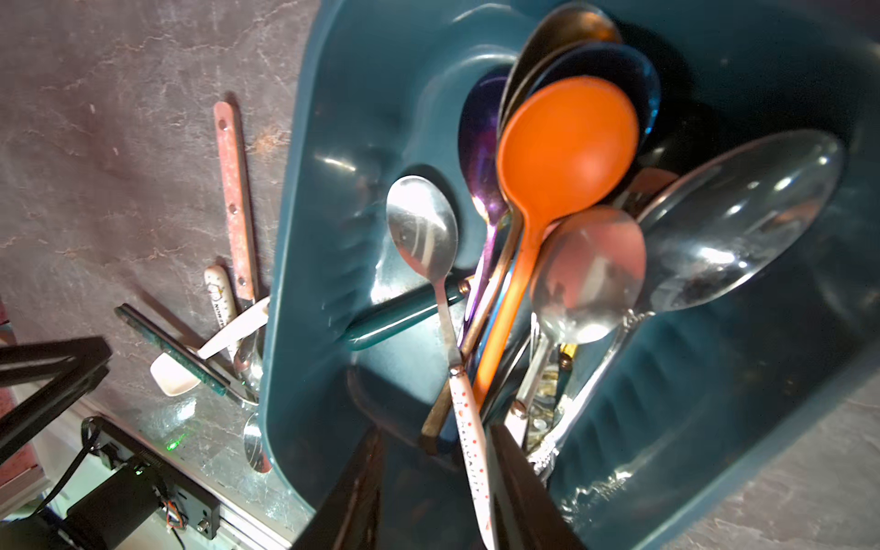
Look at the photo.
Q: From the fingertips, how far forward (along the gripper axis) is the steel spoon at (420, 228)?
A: 86 mm.
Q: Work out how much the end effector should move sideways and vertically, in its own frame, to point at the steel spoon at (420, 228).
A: Left by 8 mm, then up by 35 mm.
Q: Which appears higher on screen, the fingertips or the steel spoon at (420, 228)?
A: The steel spoon at (420, 228).
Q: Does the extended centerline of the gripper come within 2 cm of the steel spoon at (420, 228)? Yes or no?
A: No.
